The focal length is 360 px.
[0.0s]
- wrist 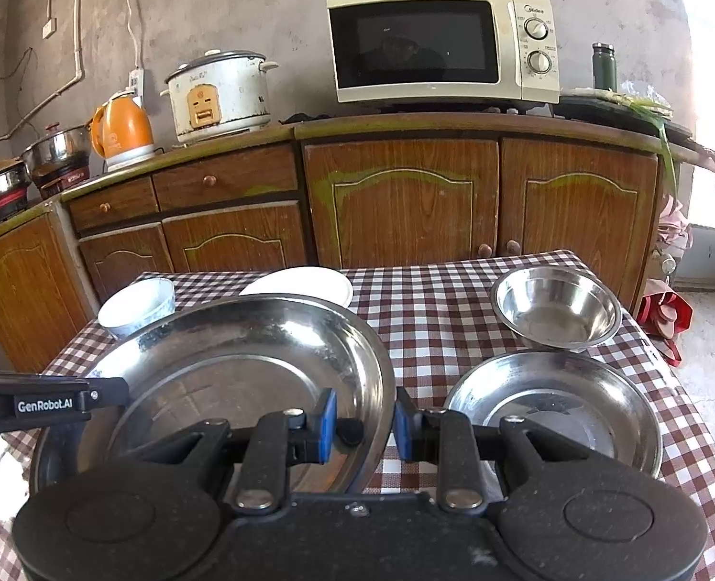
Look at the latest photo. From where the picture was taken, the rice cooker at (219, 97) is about 0.726 m away.
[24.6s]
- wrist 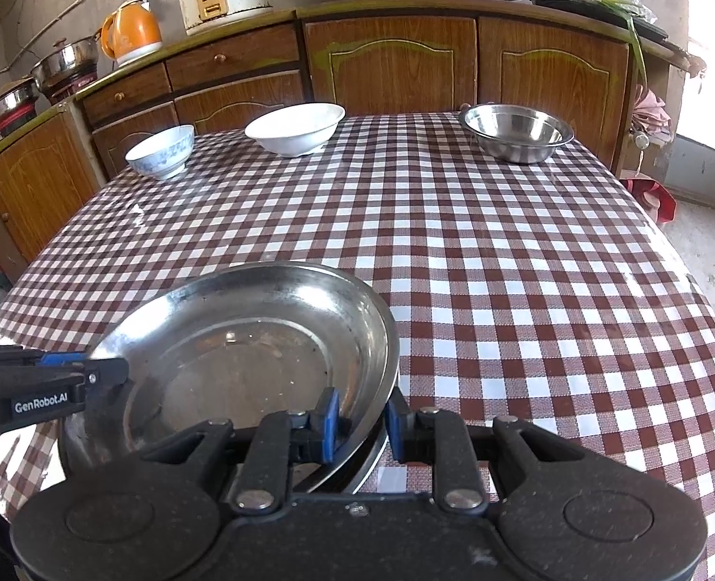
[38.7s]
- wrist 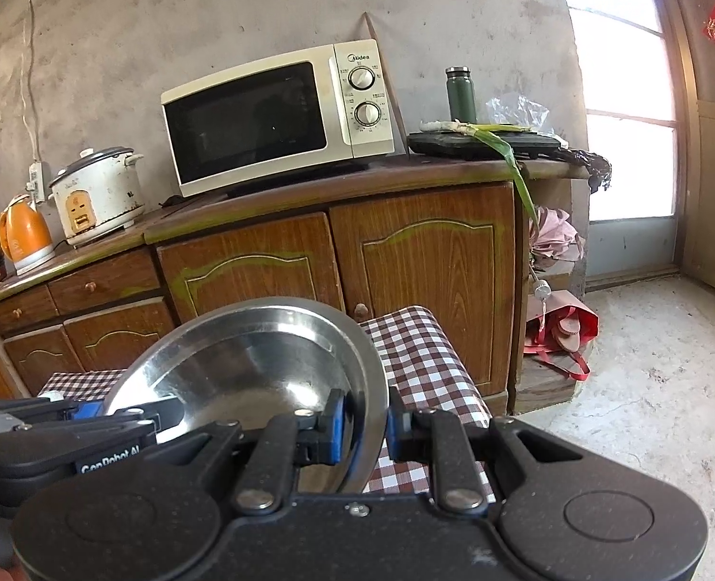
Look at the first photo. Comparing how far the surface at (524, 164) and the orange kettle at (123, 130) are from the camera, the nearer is the surface at (524, 164).
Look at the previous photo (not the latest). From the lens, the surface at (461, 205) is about 0.363 m away.
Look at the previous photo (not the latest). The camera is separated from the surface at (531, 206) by 0.352 m.
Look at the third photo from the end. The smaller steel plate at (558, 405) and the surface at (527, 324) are 0.139 m apart.
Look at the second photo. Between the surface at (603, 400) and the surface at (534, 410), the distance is 0.053 m.
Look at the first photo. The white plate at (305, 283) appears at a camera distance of 0.490 m.
